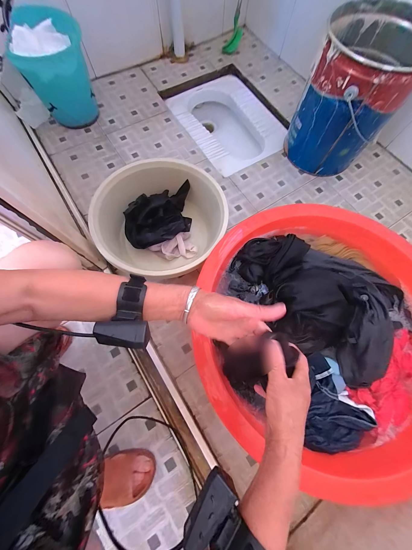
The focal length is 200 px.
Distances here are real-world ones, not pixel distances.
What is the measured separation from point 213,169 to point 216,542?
0.888 m

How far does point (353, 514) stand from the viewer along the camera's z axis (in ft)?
1.309

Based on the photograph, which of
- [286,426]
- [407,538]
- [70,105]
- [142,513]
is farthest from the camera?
[70,105]

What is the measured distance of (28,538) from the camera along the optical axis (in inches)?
8.36

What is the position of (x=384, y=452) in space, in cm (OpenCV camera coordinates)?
(35.0, 34.8, 39.6)

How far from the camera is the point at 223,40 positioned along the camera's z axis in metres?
0.976

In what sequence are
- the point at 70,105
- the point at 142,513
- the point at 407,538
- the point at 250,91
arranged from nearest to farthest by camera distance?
the point at 407,538 < the point at 142,513 < the point at 70,105 < the point at 250,91

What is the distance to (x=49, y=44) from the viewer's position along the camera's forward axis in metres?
0.657

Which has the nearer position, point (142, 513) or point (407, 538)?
point (407, 538)

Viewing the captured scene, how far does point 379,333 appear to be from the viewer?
425mm

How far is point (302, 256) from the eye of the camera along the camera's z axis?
0.505 metres

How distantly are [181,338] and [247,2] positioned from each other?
4.605 feet

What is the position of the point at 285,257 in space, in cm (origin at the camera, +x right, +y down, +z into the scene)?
(19.8, -4.2, 50.4)

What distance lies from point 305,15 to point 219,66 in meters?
0.377

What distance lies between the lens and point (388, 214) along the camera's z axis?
2.341 ft

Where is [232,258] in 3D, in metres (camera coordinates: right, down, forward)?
(0.071, -0.044, 0.532)

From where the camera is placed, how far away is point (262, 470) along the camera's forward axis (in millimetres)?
230

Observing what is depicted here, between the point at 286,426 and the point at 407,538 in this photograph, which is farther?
the point at 407,538

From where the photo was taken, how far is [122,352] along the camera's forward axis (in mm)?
558

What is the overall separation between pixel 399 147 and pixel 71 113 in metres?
1.230

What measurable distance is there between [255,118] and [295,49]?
39.4 cm

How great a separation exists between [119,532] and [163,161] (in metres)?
0.909
